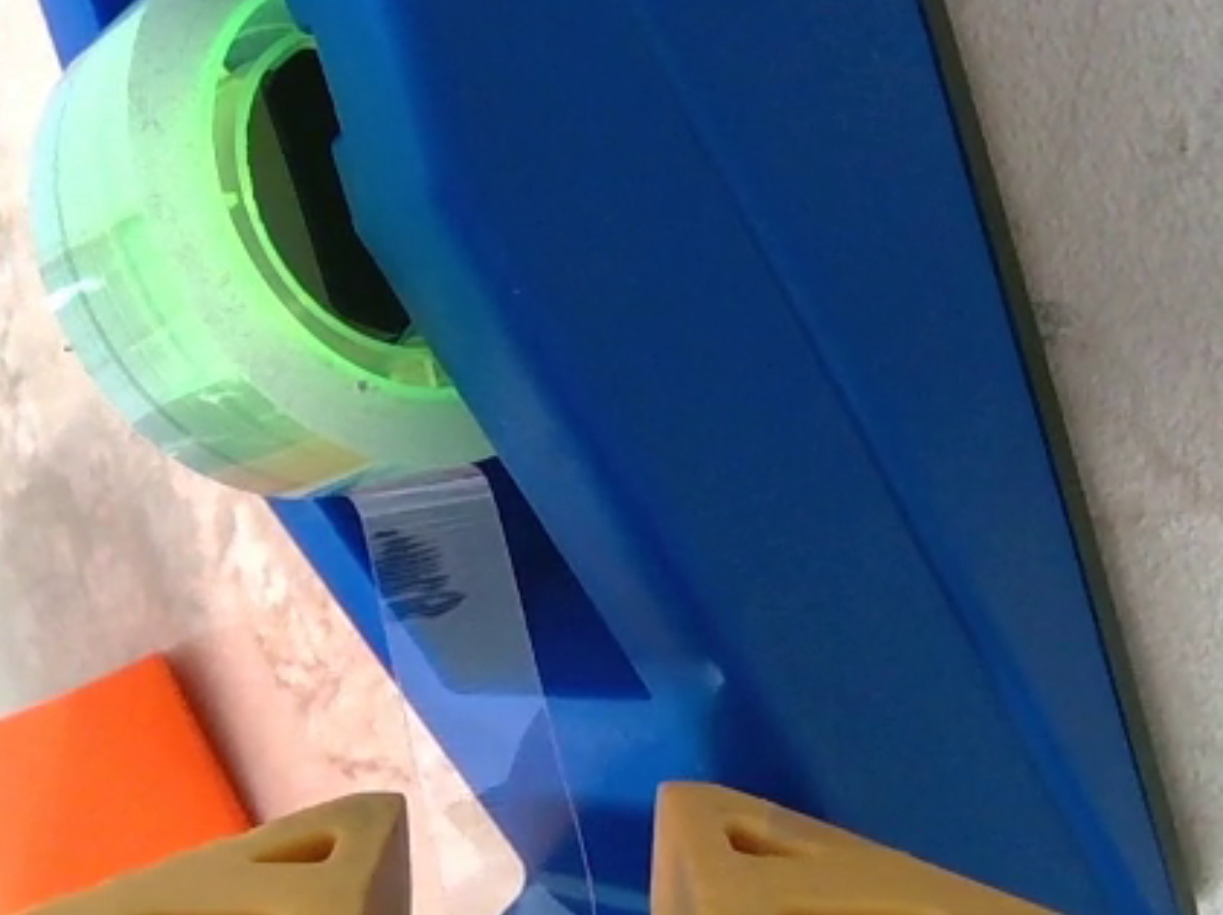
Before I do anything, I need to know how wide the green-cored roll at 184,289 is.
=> around 2.4 cm
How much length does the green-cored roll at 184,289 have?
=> around 3.9 cm
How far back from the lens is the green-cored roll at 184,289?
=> around 7.8 cm
